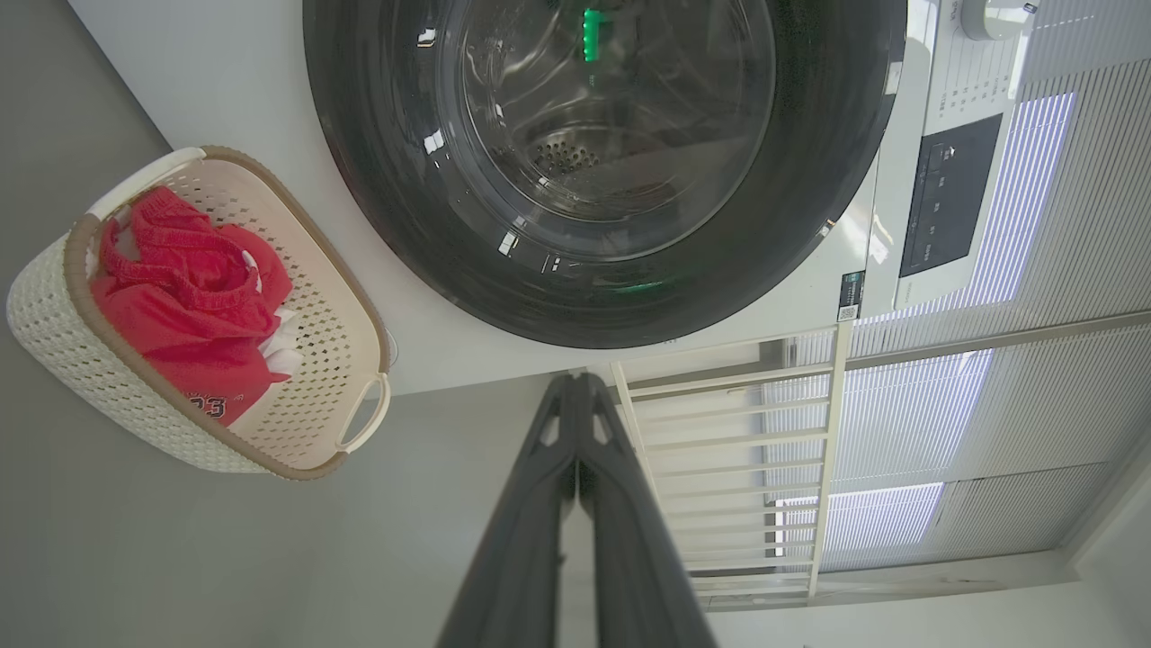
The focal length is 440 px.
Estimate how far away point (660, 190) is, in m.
0.460
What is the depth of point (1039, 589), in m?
2.284
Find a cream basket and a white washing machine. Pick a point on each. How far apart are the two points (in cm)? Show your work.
Cream basket: pixel (285, 442), depth ≈ 47.6 cm
White washing machine: pixel (601, 185), depth ≈ 47.3 cm
Offset in the image plane ≈ 44.8 cm
Depth offset = 47.6 - 47.3 = 0.3 cm
Straight-line distance = √(offset in the image plane² + depth offset²) = √(44.8² + 0.3²) = 44.8 cm
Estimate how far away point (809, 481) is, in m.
2.135
